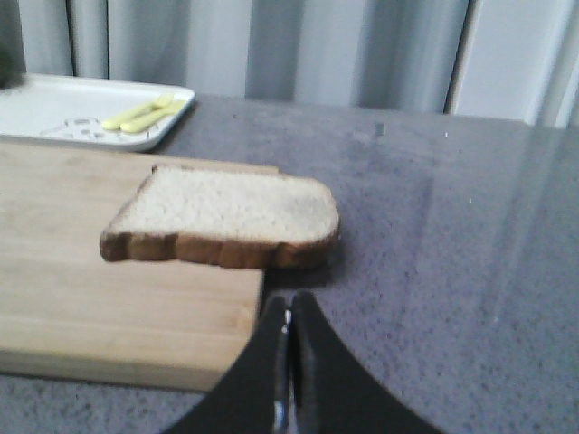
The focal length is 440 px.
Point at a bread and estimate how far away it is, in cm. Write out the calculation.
Position in the image: (226, 219)
Endpoints: (120, 212), (338, 224)
Size in the image = √((338 - 120)² + (224 - 212)²) = 218 px
Physical size ≈ 13.5 cm
Distance = focal length · physical size / size in the image = 440 · 13.5 / 218 = 27.2 cm
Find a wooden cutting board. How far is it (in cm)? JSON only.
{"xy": [166, 325], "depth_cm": 21.2}
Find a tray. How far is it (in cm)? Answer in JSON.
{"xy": [59, 110], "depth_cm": 55.8}
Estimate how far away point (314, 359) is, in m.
0.081
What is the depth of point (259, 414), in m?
0.065
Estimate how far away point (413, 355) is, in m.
0.228
